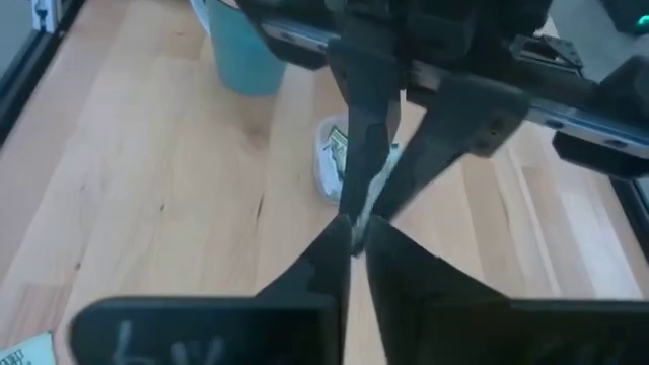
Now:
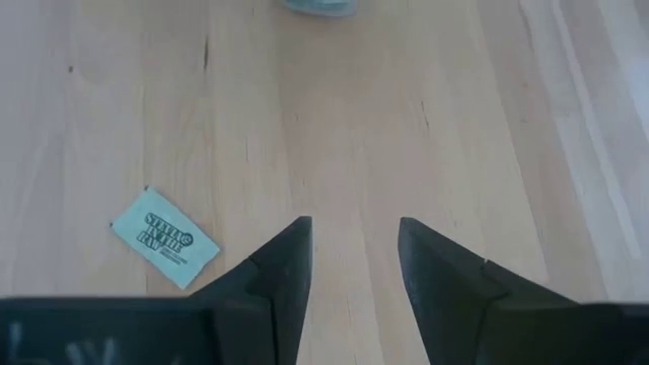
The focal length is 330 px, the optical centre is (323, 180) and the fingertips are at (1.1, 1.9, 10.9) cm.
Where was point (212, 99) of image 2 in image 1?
[259, 240]
